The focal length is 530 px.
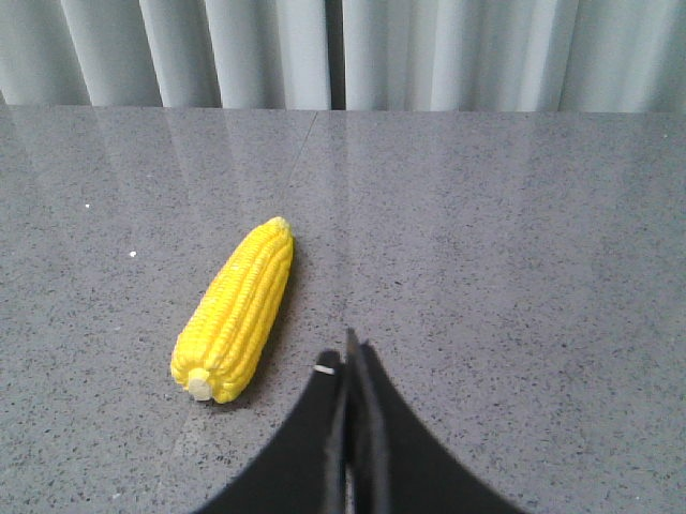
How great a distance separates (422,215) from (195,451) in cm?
29.0

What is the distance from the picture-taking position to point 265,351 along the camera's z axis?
365 mm

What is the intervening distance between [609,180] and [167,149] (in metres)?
0.490

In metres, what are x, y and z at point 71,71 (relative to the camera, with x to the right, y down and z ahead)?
(-0.387, -0.250, 0.768)

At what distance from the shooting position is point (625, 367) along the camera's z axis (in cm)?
34.2

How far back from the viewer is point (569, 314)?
383 mm

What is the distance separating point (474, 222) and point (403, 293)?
4.80 inches

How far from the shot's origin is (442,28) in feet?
2.132

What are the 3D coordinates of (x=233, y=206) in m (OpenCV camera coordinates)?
(-0.106, -0.038, 0.523)

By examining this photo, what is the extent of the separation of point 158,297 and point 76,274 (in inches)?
3.18

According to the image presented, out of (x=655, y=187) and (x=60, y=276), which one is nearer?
(x=60, y=276)

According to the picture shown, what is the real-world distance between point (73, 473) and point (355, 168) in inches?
15.39

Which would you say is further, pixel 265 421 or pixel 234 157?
pixel 234 157

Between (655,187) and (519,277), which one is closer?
(519,277)

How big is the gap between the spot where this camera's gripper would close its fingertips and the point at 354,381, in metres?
0.022

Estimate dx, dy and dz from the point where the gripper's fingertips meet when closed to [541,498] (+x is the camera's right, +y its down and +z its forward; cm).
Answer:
(10.1, 9.9, 15.8)

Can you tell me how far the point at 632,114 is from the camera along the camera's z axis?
26.28 inches

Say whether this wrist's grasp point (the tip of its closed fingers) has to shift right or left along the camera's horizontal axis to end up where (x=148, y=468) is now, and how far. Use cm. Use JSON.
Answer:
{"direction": "left", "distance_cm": 10.9}

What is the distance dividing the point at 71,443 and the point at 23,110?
2.016 ft

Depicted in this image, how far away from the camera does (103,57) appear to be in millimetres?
730

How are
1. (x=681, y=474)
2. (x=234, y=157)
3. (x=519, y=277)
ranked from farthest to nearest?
(x=234, y=157) > (x=519, y=277) > (x=681, y=474)

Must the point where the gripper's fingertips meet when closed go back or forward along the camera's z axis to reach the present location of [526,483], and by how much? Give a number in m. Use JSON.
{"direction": "forward", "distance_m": 0.165}

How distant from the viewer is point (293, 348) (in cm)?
36.6

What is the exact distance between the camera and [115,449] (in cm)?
30.7

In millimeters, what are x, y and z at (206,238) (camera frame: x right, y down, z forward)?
(-121, -6, 479)

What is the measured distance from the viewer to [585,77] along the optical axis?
0.683 meters

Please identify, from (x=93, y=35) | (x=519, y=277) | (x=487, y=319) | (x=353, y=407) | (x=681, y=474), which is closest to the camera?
(x=353, y=407)
